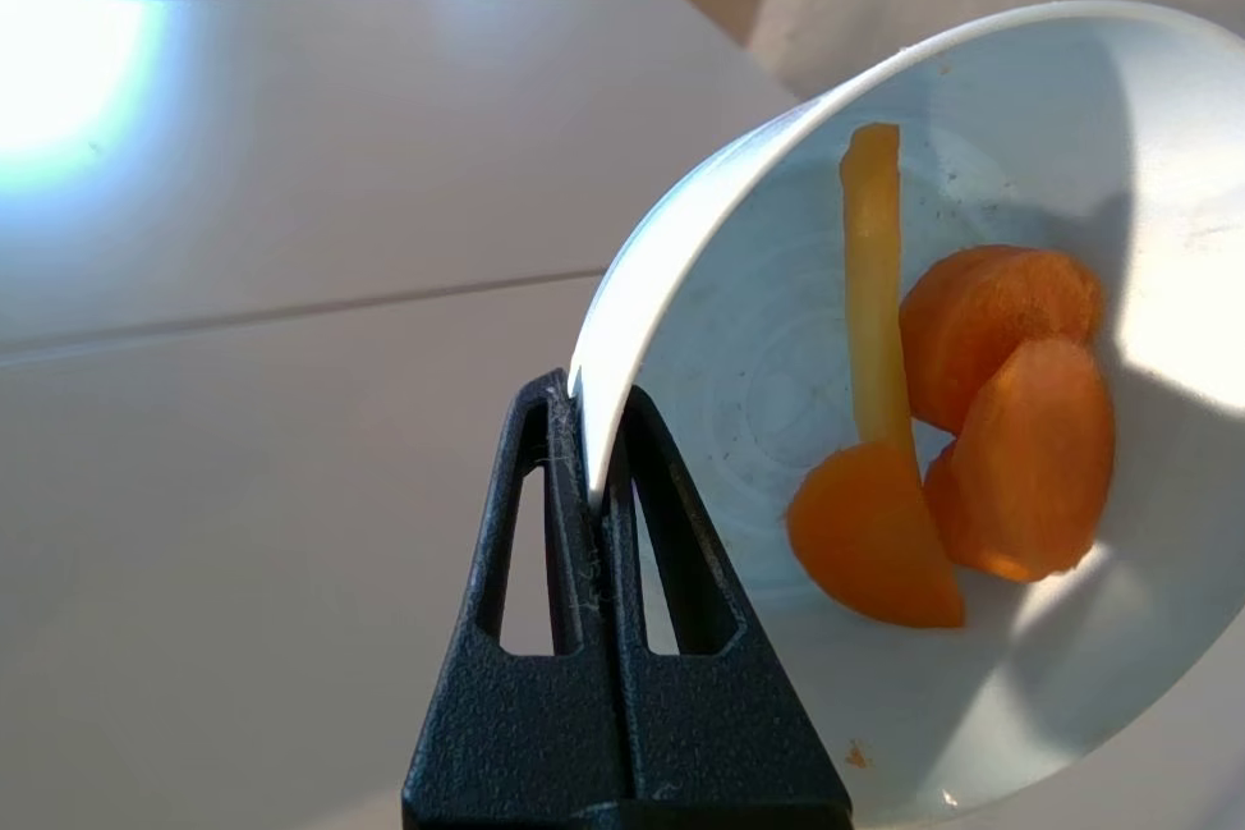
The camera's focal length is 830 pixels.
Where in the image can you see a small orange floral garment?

I don't see any small orange floral garment in this image.

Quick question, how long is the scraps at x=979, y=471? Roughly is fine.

about 5 cm

